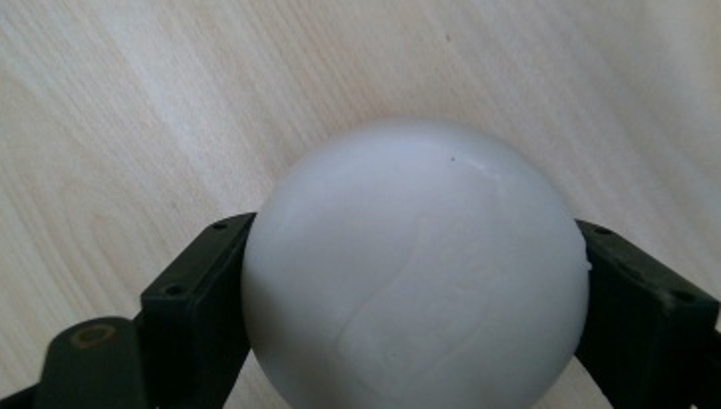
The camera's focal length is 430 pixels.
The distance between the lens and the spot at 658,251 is 0.126 meters.
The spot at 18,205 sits 0.134 meters from the camera.
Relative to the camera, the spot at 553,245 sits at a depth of 0.073 meters.
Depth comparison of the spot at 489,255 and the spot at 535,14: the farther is the spot at 535,14.
